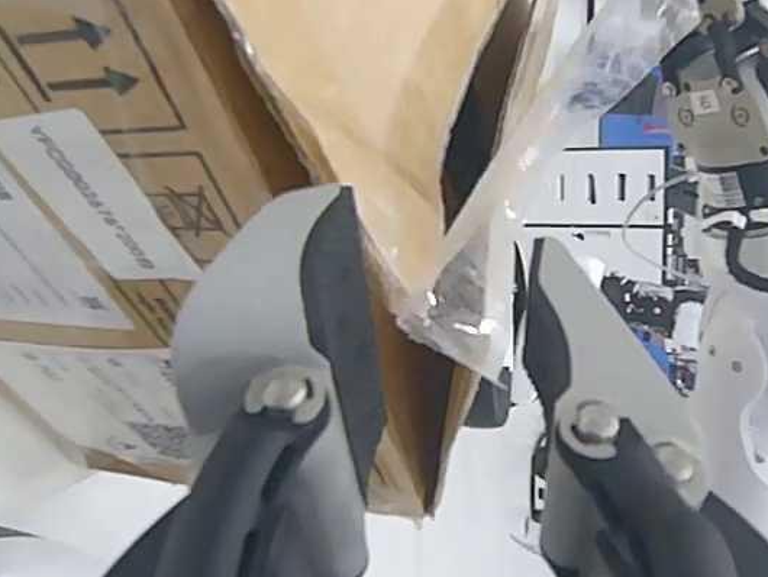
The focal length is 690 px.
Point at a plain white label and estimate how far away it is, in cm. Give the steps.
Pixel: (64, 158)
Opposite edges: (28, 116), (164, 277)
Apparent span = sqrt((164 - 28)^2 + (277 - 116)^2) = 211 px
Actual span: about 4.8 cm
Distance from the camera = focal length * actual span / apparent span = 690 * 4.8 / 211 = 15.7 cm
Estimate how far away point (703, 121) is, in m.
0.38
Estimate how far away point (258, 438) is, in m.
0.08
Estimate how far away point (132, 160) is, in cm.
14.1
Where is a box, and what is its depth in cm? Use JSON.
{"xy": [25, 21], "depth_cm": 12.0}
